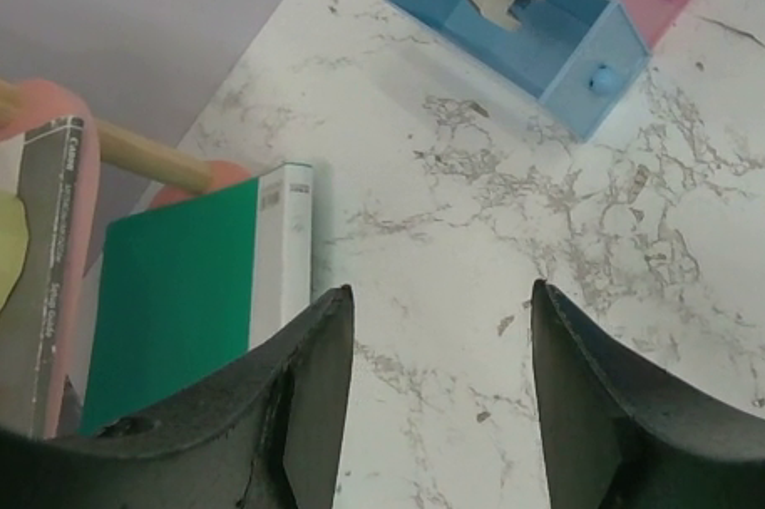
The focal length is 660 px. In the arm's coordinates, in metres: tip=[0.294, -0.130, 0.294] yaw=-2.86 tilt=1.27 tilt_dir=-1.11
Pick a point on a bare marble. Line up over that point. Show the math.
Bare marble: at (760, 223)
Where the gripper would land: (690, 390)
Error right in the image ≈ 0.051 m
Error up in the image ≈ 0.091 m
Image right, in the arm's axes = (cos(yaw), sin(yaw)) = (cos(-2.86), sin(-2.86)) = (-0.961, -0.278)
Image up, in the arm's axes = (-sin(yaw), cos(yaw)) = (0.278, -0.961)
Move = error right × image right + error up × image up = 0.051 × (-0.961, -0.278) + 0.091 × (0.278, -0.961) = (-0.024, -0.102) m
New position = tip + move = (0.294, -0.130) + (-0.024, -0.102) = (0.270, -0.232) m
Length of the move = √((-0.024)² + (-0.102)²) = 0.105 m
Lined up to begin with (within 0.02 m)? 0.105 ≥ 0.02, so no
